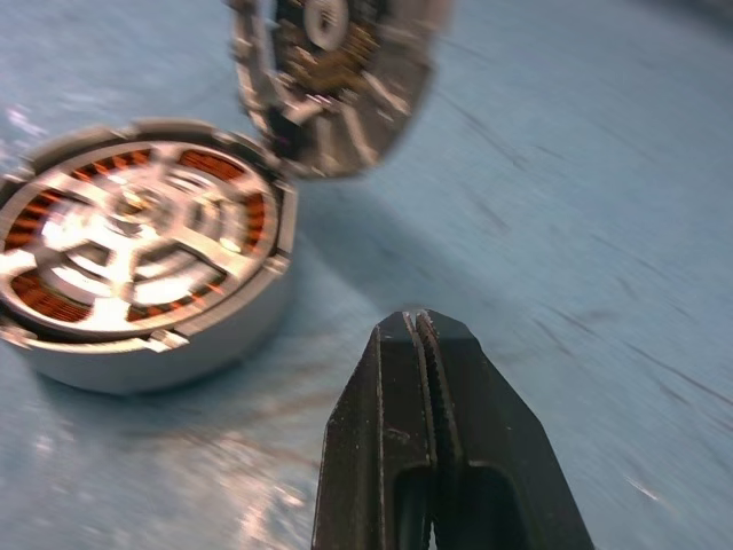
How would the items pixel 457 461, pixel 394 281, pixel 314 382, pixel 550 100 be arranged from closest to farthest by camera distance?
pixel 457 461
pixel 314 382
pixel 394 281
pixel 550 100

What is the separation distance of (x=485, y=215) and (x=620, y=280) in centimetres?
6.1

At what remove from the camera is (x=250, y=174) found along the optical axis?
15.9 centimetres

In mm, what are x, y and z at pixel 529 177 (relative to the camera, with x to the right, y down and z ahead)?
(82, -48, 220)

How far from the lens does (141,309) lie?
12.6cm

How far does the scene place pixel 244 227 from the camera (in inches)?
5.76

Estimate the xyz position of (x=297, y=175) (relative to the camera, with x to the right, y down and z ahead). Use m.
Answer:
(-0.022, -0.034, 0.153)

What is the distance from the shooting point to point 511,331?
16.4cm

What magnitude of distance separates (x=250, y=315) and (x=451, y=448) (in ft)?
0.282

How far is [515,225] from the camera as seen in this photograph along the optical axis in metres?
0.199

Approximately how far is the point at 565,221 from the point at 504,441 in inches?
6.52

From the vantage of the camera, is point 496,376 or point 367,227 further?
point 367,227

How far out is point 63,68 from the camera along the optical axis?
0.243 metres

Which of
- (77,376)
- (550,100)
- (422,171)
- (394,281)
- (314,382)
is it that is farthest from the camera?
(550,100)

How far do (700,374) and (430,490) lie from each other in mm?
150

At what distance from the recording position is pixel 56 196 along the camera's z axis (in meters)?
0.144

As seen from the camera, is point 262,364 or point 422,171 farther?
point 422,171

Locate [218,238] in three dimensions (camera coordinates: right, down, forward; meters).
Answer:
(-0.045, -0.012, 0.143)

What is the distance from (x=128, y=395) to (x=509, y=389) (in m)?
0.117

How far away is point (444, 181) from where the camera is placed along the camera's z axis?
212 mm

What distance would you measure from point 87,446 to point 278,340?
0.062 m

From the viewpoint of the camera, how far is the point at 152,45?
26.4 cm

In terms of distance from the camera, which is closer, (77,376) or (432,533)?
(432,533)
